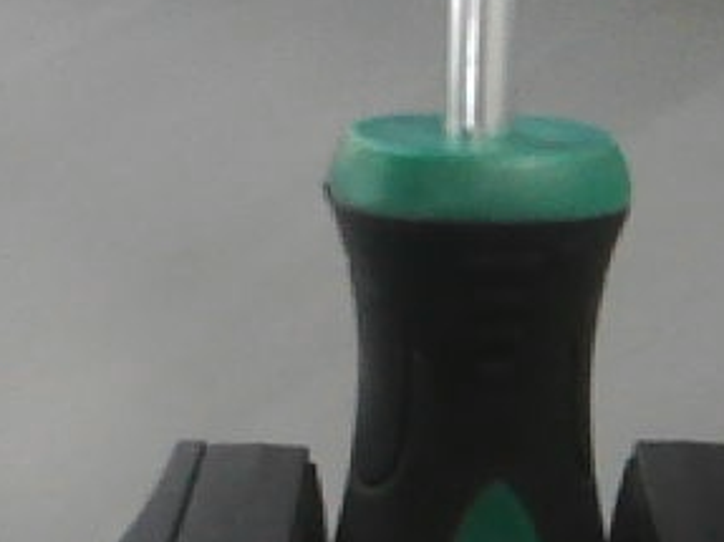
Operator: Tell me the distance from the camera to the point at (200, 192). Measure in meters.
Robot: about 2.30 m
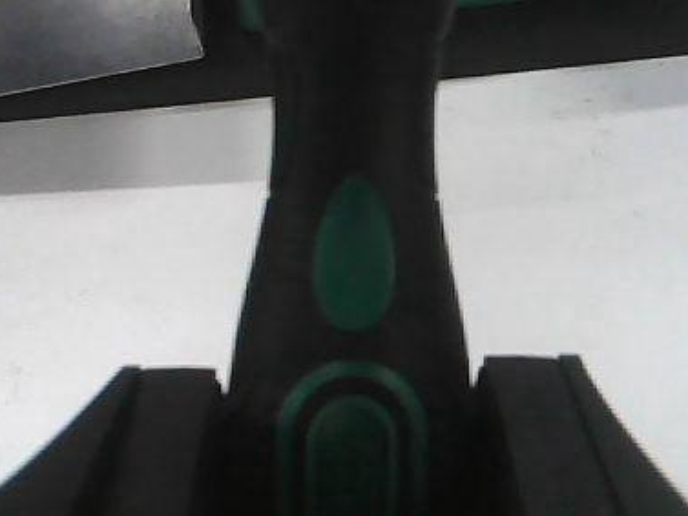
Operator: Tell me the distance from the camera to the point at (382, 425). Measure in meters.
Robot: about 0.10 m
